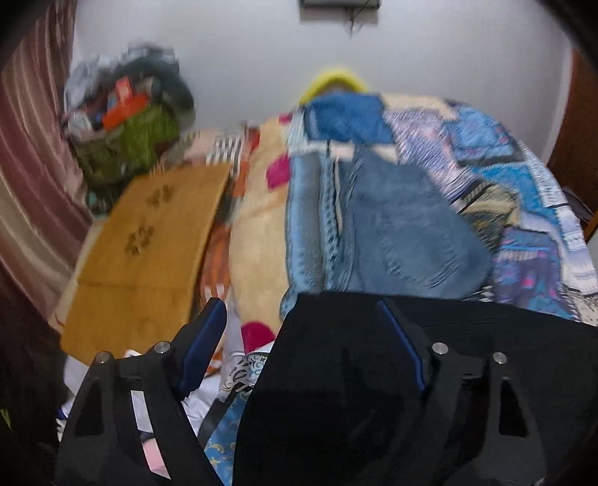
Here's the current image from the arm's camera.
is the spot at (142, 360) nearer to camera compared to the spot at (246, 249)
Yes
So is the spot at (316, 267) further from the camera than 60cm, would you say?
No
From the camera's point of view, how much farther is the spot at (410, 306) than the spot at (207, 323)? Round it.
11cm
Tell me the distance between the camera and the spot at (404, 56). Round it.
88cm
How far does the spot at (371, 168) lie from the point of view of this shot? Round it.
38cm
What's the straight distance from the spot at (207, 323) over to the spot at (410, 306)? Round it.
19cm
